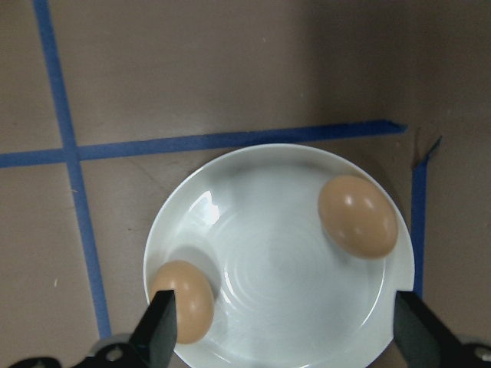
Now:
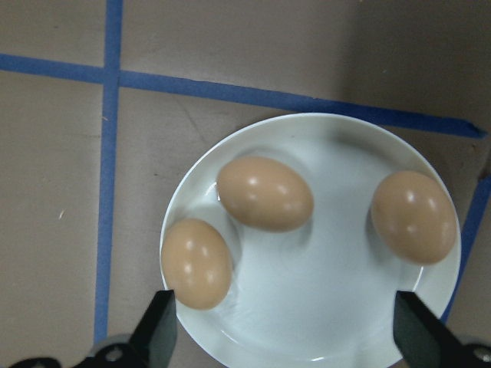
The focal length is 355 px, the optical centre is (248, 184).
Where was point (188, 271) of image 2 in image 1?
hidden
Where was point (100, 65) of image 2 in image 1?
[59, 147]
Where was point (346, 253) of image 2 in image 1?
[313, 260]
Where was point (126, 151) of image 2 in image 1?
[99, 214]
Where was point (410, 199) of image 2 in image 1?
[349, 202]
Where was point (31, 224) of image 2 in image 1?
[31, 297]
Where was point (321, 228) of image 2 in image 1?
[285, 244]
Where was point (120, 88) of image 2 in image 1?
[81, 162]
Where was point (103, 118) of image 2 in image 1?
[73, 191]
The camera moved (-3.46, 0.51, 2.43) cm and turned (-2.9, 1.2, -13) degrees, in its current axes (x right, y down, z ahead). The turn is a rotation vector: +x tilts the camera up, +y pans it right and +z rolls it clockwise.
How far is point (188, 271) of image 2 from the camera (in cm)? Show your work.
Match in image 1: hidden, so can't triangulate
Estimated depth ~ 20.1 cm
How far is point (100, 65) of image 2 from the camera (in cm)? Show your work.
Match in image 1: (59, 147)
Lens distortion: small
Without the rotation = (59, 147) rotated by (2.9, -1.2, 13) degrees = (63, 85)
Shift in x = 63 - 100 = -37 px
Pixels from centre = 63 - 248 = -185 px
Depth = (focal length * move right - pixels from centre * move ahead) / shift = (355 * (-3.46) - (-185) * 2.43) / (-37) = (-1228.3 - (-449.55)) / (-37) = -778.75 / (-37) = 21.0 cm
